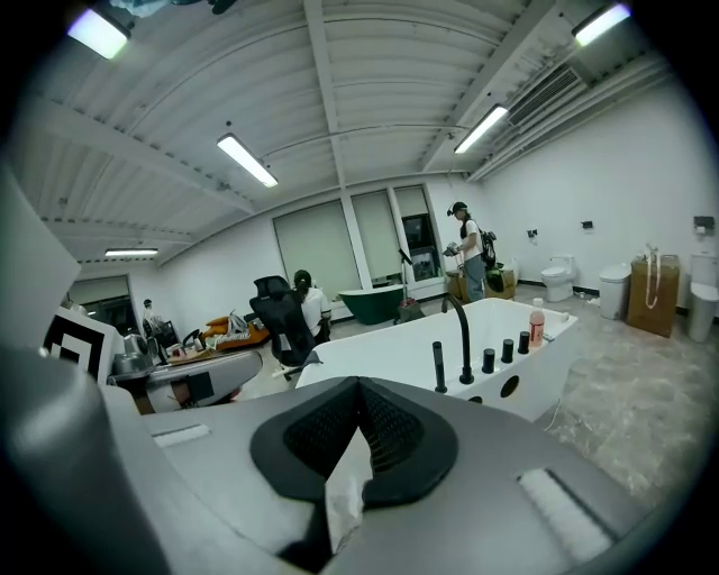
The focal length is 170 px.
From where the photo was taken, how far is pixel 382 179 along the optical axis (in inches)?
120.95

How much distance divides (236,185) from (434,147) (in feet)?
10.653

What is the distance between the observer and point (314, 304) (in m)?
1.487

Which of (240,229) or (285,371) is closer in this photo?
(285,371)

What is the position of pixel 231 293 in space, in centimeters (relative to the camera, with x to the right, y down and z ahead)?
(-286.5, 7.1, 326.7)

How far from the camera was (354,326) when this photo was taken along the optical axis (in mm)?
3068

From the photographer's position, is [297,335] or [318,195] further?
[318,195]

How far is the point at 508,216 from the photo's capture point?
102.11 inches

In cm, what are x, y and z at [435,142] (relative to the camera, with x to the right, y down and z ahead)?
(121.1, -238.9, 206.8)

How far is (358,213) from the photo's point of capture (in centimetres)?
330.4

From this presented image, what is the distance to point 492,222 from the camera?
3.066 metres

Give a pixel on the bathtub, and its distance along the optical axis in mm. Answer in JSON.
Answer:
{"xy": [404, 354], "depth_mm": 1067}

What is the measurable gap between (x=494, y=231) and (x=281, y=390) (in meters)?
4.772

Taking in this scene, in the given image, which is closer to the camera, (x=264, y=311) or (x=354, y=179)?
(x=264, y=311)

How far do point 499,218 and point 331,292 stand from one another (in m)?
3.954

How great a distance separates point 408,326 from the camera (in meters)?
1.131

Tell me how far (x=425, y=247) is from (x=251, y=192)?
3.551 metres

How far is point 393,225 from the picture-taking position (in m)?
3.334
